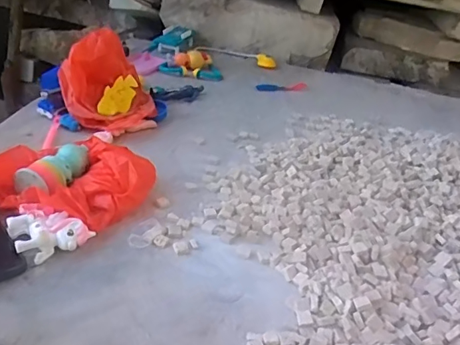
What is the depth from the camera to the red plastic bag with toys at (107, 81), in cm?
86.6
